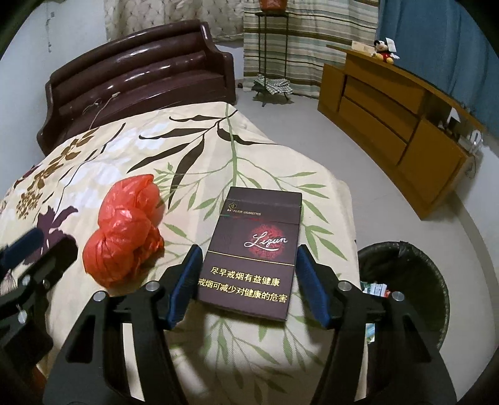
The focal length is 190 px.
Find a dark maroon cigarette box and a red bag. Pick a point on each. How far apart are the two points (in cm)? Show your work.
Dark maroon cigarette box: pixel (248, 266), depth ~ 10.5 cm
Red bag: pixel (125, 239), depth ~ 10.5 cm
Difference across the image ~ 8.1 cm
Depth difference = 10.5 - 10.5 = 0.0 cm
Straight-line distance = sqrt(difference across the image**2 + depth difference**2) = sqrt(8.1**2 + 0.0**2) = 8.1 cm
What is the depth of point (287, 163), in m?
0.195
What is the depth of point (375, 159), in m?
1.117
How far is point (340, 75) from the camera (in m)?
1.130
